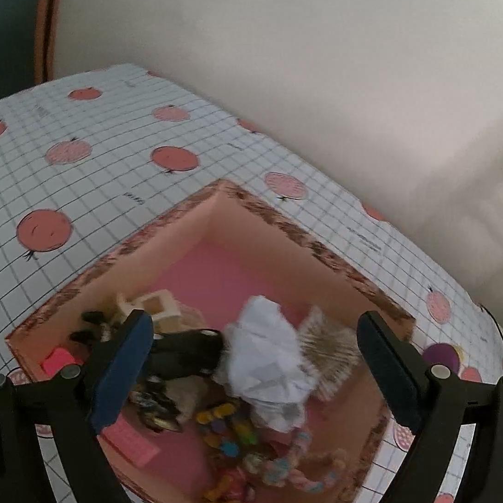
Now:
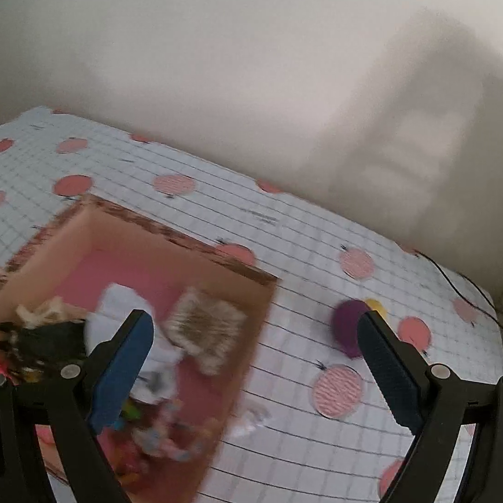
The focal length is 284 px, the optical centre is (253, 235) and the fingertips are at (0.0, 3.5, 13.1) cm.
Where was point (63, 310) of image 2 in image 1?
[181, 313]
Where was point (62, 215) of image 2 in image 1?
[195, 198]
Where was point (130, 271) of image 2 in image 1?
[248, 275]
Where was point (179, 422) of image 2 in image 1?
[309, 452]
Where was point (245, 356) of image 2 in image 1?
[362, 388]
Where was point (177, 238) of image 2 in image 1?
[326, 256]
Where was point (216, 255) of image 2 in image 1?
[362, 283]
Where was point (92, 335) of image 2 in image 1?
[239, 353]
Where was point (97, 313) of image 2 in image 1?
[239, 327]
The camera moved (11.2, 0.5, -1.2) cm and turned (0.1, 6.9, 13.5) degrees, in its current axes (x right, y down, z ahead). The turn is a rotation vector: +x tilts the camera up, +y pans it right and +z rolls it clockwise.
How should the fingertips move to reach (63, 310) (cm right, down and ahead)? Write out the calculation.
Match in image 1: (181, 313)
Lens distortion: too large to triangulate
Depth ≈ 22.0 cm
Right of the camera ≈ -18.2 cm
Down from the camera ≈ 7.2 cm
From the fingertips = (right, down, depth) - fingertips = (-18.2, 7.2, 22.0) - (0.0, 3.5, 13.1) = (-18.2, 3.7, 8.9) cm
Between the fingers? no
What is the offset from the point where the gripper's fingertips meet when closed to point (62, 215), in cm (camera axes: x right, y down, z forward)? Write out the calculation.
Match in image 1: (195, 198)
Lens distortion: too large to triangulate
Depth ≈ 24.3 cm
Right of the camera ≈ -19.5 cm
Down from the camera ≈ -2.1 cm
From the fingertips = (right, down, depth) - fingertips = (-19.5, -2.1, 24.3) - (0.0, 3.5, 13.1) = (-19.5, -5.6, 11.2) cm
Between the fingers? no
